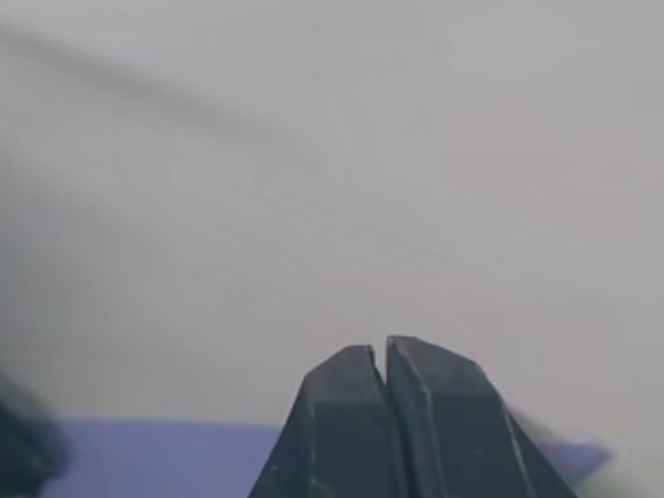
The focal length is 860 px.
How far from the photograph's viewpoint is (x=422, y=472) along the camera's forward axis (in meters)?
0.068

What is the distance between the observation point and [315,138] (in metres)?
0.138

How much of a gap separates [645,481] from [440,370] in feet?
0.088

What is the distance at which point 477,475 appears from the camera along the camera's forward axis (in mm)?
67

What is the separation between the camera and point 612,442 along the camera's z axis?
0.092m

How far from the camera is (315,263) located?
120 mm

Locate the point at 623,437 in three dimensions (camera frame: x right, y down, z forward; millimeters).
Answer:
(31, 20, 92)

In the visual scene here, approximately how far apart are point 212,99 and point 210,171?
0.019 metres

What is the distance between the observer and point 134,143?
14.9cm

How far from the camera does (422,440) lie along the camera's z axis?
0.070 meters

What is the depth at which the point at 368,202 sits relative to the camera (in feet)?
0.412

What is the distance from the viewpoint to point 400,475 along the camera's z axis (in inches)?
2.68

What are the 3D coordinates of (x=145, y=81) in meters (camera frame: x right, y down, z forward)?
(-0.035, -0.031, 0.161)

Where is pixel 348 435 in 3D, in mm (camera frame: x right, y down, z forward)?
(1, 16, 71)
